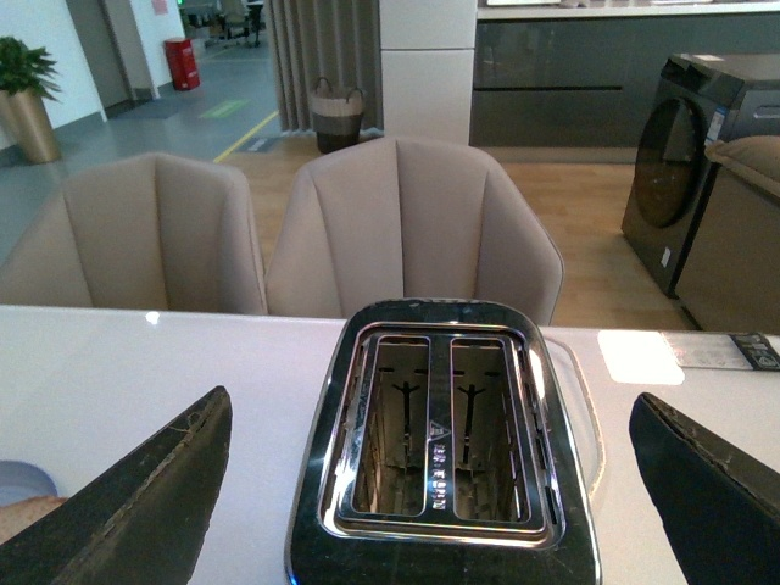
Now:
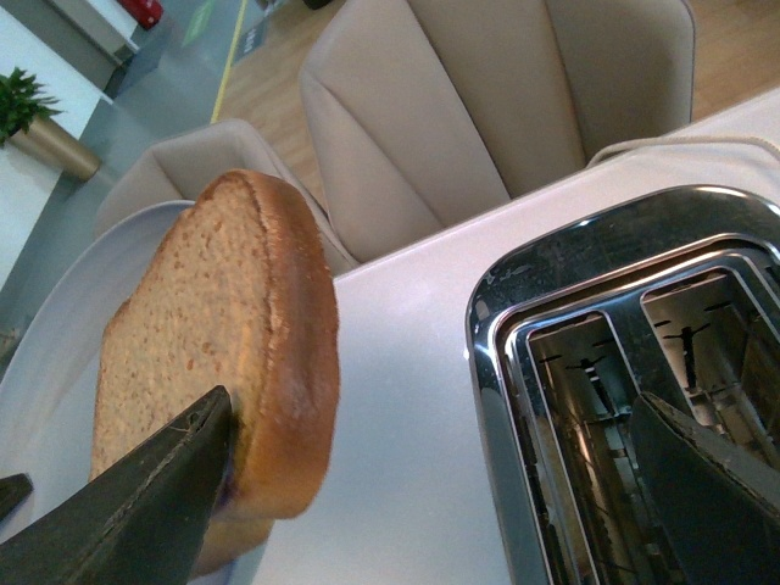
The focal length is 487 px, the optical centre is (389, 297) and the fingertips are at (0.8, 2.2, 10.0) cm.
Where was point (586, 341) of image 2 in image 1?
[412, 365]
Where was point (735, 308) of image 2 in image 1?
[500, 382]
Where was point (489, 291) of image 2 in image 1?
[369, 311]
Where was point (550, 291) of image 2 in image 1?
[405, 321]
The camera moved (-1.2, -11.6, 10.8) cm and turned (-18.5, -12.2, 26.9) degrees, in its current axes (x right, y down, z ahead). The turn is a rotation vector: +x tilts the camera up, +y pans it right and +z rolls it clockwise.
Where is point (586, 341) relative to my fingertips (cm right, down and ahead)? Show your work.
Same point in image 1: (412, 365)
Lens distortion: small
Corrected for the turn = (412, 365) rotated by (18.5, 12.2, -26.9) degrees = (509, 167)
Parallax in y = 167 − 341 = -174 px
Pixels from centre = 167 − 297 = -130 px
Depth = (focal length × move down − pixels from centre × move ahead) / parallax = (487 × (-11.6) − (-130) × 10.8) / (-174) = (-5649.2 − (-1404)) / (-174) = -4245.2 / (-174) = 24.4 cm
Right of the camera = (x − centre x) × depth / focal length = (586 − 389) × 24.4 / 487 = 9.9 cm
Down from the camera = (y − centre y) × depth / focal length = (341 − 297) × 24.4 / 487 = 2.2 cm
Offset = (right, down, depth) − fingertips = (9.9, 2.2, 24.4) − (0.8, 2.2, 10.0) = (9.1, 0.0, 14.4) cm
Between the fingers? no
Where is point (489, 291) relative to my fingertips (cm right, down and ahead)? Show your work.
Same point in image 1: (369, 311)
Lens distortion: small
Corrected for the turn = (369, 311) rotated by (18.5, 12.2, -26.9) degrees = (443, 137)
Parallax in y = 137 − 291 = -154 px
Pixels from centre = 137 − 297 = -160 px
Depth = (focal length × move down − pixels from centre × move ahead) / parallax = (487 × (-11.6) − (-160) × 10.8) / (-154) = (-5649.2 − (-1728)) / (-154) = -3921.2 / (-154) = 25.5 cm
Right of the camera = (x − centre x) × depth / focal length = (489 − 389) × 25.5 / 487 = 5.2 cm
Down from the camera = (y − centre y) × depth / focal length = (291 − 297) × 25.5 / 487 = -0.3 cm
Offset = (right, down, depth) − fingertips = (5.2, -0.3, 25.5) − (0.8, 2.2, 10.0) = (4.4, -2.5, 15.5) cm
Between the fingers? no
